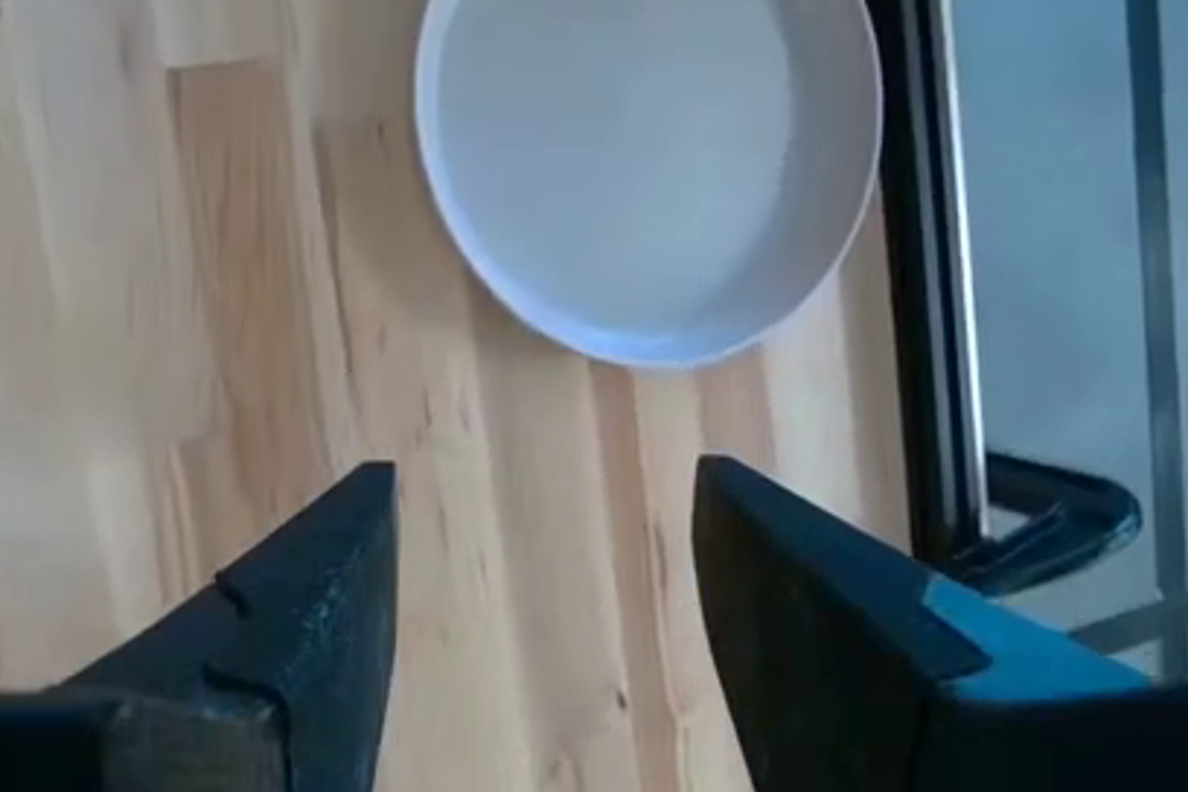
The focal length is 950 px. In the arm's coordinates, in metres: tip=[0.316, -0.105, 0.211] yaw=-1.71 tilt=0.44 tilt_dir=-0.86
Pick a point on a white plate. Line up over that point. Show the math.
White plate: pixel (650, 77)
Going straight down, the gripper lands at: (304, 371)
Error right in the picture ≈ 0.129 m
Error up in the picture ≈ 0.108 m
Picture right, in the arm's axes = (cos(yaw), sin(yaw)) = (cos(-1.71), sin(-1.71)) = (-0.139, -0.990)
Picture up, in the arm's axes = (-sin(yaw), cos(yaw)) = (0.990, -0.139)
Move = error right * picture right + error up * picture up = 0.129 * (-0.139, -0.990) + 0.108 * (0.990, -0.139) = (0.089, -0.143) m
Target = tip + move = (0.316, -0.105) + (0.089, -0.143) = (0.405, -0.248) m
Distance to move = sqrt(0.089^2 + (-0.143)^2) = 0.168 m
Lined up to begin with (within 0.02 m)? 0.168 >= 0.02, so no
